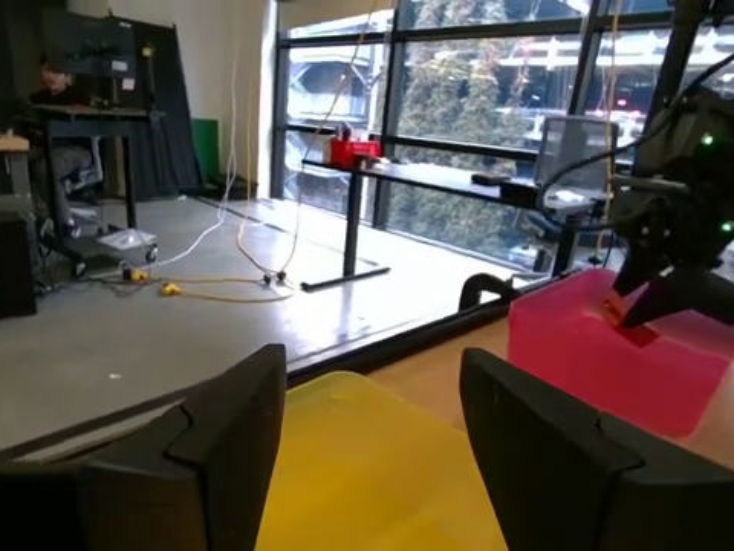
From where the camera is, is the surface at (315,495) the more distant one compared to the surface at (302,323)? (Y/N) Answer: N.
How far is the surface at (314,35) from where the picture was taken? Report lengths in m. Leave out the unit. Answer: 4.47
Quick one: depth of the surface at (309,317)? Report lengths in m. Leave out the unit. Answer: 2.66
